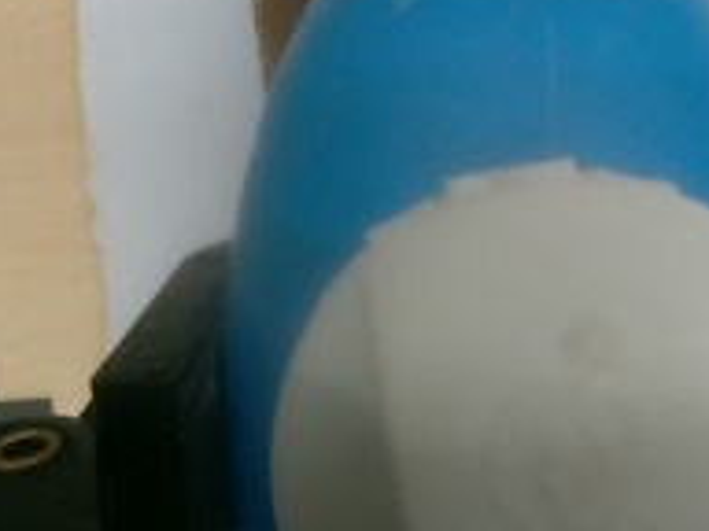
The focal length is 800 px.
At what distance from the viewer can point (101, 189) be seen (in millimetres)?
429

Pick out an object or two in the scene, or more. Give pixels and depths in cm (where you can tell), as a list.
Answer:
- bottle [511, 90]
- white cap [566, 422]: 4.9 cm
- table [12, 90]: 43.8 cm

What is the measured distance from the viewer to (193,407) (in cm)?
7.5

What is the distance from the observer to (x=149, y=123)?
0.421 m

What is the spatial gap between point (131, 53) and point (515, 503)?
1.347 ft

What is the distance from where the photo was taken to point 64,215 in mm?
444

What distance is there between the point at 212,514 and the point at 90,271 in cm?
39.0

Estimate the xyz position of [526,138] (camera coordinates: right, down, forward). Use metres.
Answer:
(0.013, -0.010, 0.062)

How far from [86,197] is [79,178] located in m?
0.011

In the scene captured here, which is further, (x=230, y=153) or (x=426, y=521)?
(x=230, y=153)

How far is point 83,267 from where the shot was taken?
0.446 meters

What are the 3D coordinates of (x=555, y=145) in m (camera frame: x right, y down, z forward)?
(0.016, -0.009, 0.061)

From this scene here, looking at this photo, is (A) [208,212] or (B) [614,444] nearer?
(B) [614,444]

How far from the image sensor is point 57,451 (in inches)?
2.74

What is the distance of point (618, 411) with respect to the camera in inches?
1.93

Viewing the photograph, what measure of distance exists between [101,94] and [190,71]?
0.049 metres

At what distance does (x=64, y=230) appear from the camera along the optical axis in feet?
1.459
